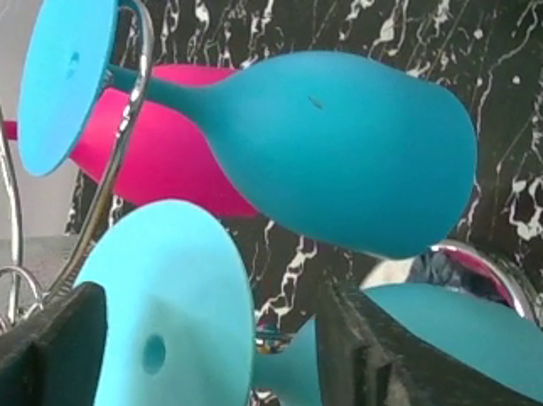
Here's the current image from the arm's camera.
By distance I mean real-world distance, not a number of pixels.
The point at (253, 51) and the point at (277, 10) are 0.044 m apart.
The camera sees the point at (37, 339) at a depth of 0.101 m.
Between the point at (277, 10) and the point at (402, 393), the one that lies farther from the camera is the point at (277, 10).
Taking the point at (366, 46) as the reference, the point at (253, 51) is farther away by 0.091 m.
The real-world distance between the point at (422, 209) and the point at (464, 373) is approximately 0.178 m.
